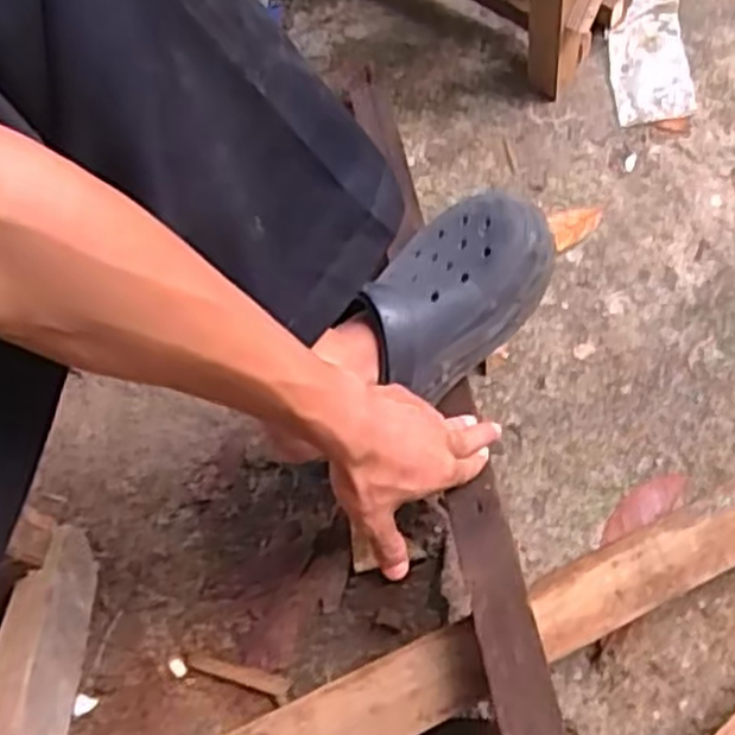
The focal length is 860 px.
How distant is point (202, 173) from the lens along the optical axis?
18.28 inches

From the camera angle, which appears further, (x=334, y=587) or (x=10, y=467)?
(x=334, y=587)

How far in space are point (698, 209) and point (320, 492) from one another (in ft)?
1.57

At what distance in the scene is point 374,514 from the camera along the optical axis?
563 mm

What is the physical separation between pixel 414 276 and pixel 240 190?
0.668ft

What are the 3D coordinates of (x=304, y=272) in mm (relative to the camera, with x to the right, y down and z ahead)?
(-36, -64, 564)

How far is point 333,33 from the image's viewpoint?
1041mm

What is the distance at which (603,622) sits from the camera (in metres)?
0.64

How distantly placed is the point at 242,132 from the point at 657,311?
19.48 inches

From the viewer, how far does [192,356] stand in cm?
43.3

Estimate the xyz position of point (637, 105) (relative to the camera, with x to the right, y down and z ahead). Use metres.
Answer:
(0.312, -0.304, 0.925)

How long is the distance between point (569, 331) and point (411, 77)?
15.26 inches

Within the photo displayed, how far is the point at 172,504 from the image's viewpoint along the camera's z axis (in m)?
0.84

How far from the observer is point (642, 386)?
78.8cm

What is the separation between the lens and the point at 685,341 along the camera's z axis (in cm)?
79.9

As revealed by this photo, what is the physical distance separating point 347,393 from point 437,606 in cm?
30.8

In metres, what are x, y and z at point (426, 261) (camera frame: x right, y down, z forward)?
(0.051, -0.086, 0.674)

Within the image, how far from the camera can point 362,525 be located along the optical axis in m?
0.56

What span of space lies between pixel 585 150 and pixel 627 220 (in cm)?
10.7

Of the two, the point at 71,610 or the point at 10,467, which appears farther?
the point at 71,610
